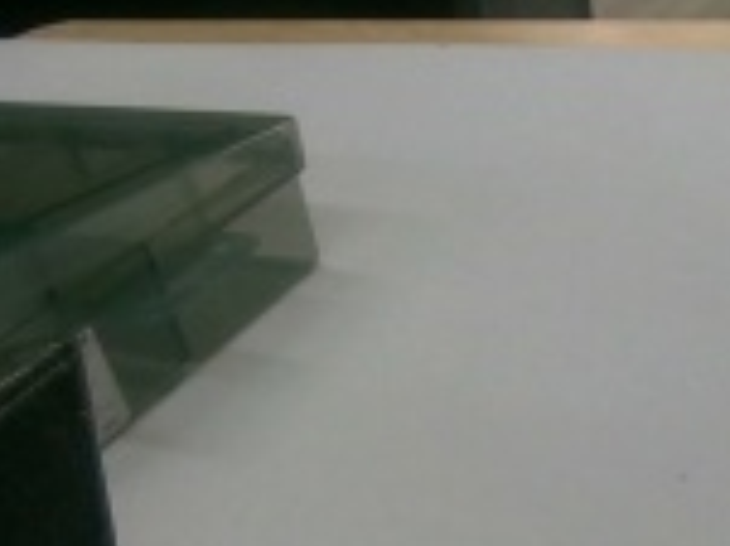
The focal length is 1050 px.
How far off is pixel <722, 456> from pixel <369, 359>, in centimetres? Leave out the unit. 10.7
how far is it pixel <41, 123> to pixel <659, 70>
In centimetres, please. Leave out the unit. 23.4
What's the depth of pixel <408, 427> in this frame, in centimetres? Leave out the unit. 25.1
